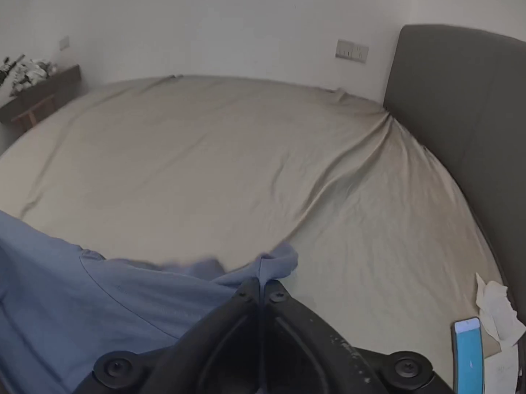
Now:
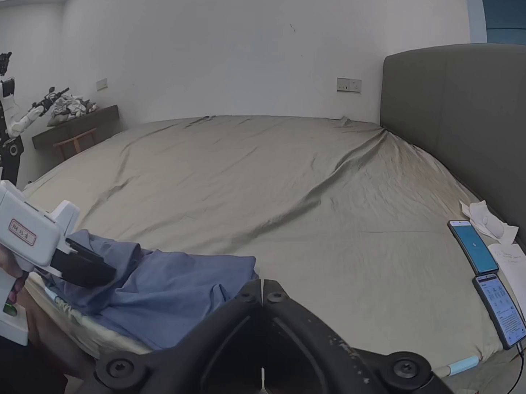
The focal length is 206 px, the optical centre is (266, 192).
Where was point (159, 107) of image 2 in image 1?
[121, 65]
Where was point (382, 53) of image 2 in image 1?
[399, 20]
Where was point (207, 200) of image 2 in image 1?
[101, 253]
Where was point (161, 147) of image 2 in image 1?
[98, 128]
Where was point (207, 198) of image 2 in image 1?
[102, 248]
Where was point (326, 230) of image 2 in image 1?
hidden
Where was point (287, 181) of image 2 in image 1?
[222, 221]
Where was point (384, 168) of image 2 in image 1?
[386, 195]
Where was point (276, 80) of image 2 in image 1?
[259, 35]
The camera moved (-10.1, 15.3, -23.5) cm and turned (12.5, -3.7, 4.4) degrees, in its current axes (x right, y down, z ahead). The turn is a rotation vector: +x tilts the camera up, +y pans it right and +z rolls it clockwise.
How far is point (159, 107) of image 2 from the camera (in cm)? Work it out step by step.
Same point in image 1: (121, 65)
Lens distortion: too large to triangulate
Estimated depth ~ 149.3 cm
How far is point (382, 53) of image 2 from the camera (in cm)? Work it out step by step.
Same point in image 1: (399, 20)
Lens distortion: too large to triangulate
Estimated depth ~ 107.9 cm
